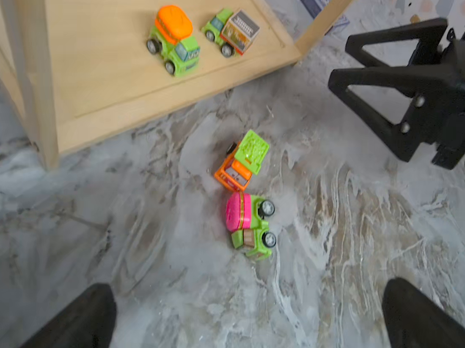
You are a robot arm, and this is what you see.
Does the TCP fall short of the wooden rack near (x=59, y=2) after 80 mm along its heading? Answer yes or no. yes
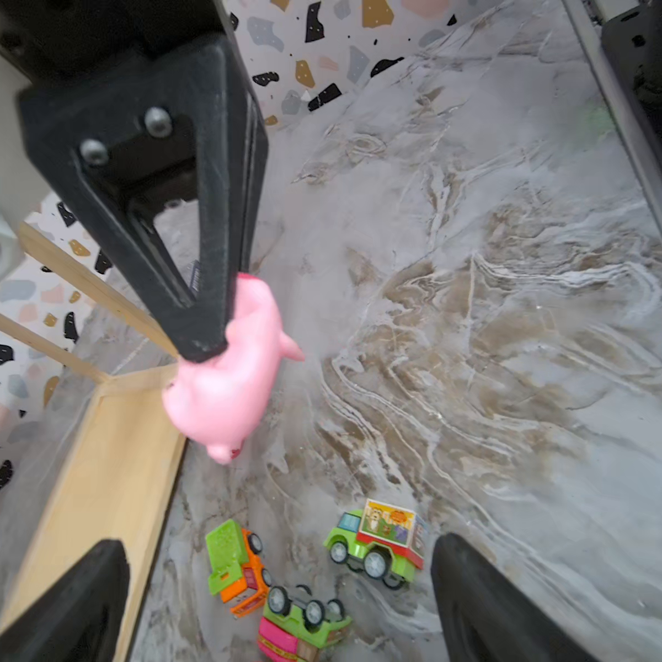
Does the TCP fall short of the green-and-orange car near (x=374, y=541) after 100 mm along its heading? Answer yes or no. no
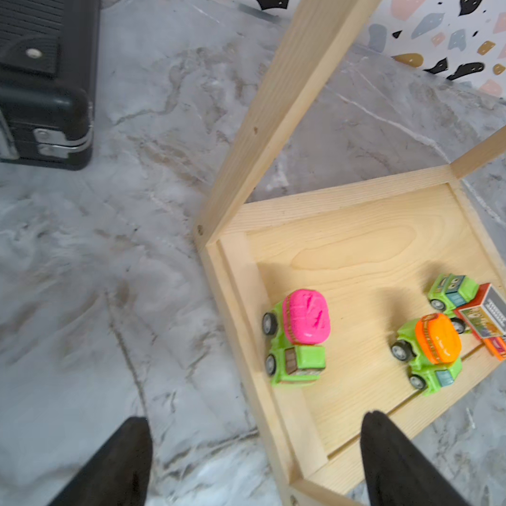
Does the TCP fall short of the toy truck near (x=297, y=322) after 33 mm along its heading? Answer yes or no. yes
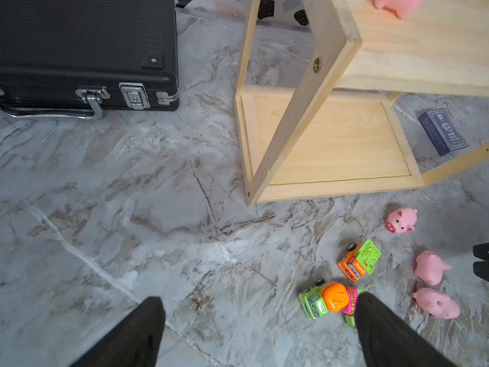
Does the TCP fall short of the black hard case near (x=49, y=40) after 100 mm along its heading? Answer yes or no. yes
